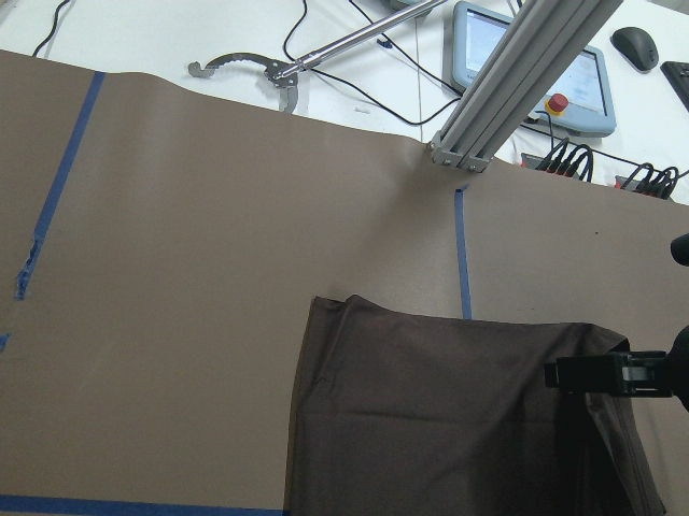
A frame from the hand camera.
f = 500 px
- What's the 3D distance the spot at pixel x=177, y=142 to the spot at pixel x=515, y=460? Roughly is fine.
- approx. 44 cm
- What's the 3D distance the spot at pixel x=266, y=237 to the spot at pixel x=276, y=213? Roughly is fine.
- approx. 3 cm
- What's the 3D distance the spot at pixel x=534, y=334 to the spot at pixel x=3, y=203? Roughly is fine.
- approx. 51 cm
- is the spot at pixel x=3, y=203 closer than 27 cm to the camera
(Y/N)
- N
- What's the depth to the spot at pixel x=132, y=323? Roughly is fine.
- approx. 41 cm
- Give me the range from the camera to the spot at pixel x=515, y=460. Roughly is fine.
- approx. 45 cm
